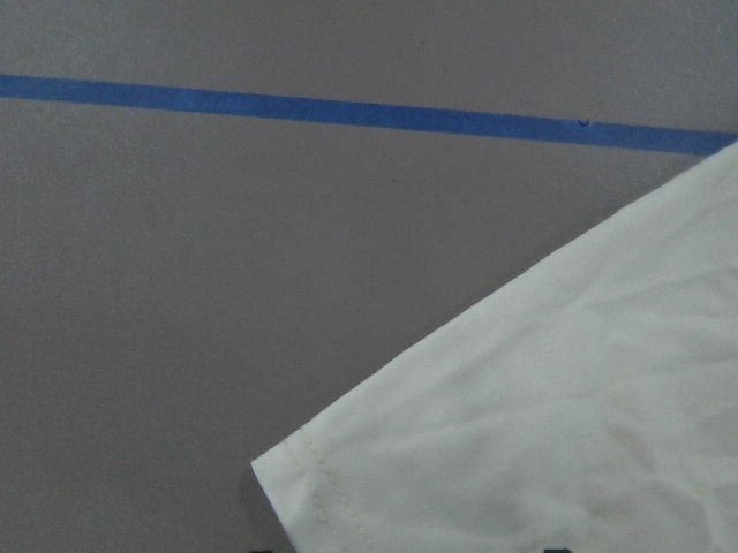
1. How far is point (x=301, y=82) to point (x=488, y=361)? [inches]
4.9 inches
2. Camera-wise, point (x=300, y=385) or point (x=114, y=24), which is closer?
point (x=300, y=385)
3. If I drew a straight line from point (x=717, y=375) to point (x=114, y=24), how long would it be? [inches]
9.9 inches
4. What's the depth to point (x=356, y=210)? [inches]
7.4 inches
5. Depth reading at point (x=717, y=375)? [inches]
6.6 inches
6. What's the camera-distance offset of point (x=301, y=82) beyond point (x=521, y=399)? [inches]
1.5 inches
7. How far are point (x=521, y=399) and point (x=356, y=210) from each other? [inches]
3.3 inches
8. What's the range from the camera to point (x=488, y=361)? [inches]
6.7 inches
